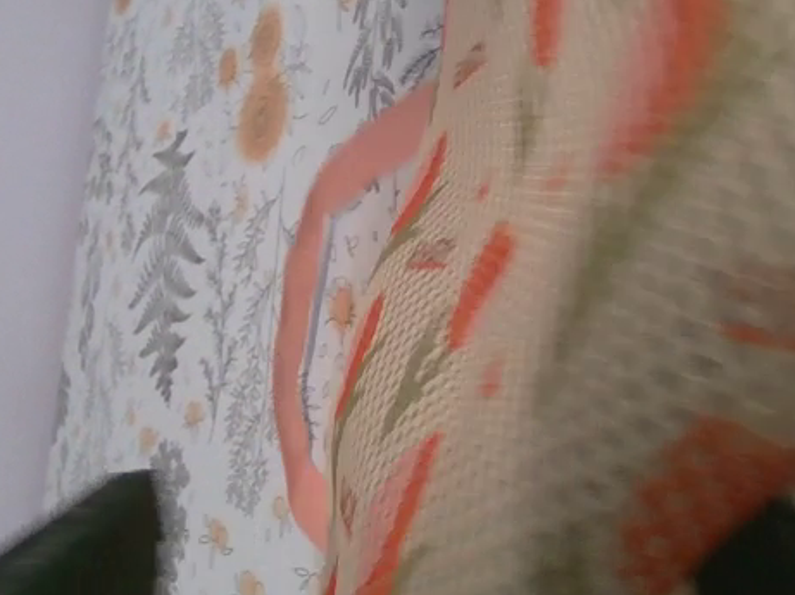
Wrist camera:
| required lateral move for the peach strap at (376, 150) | Left. |
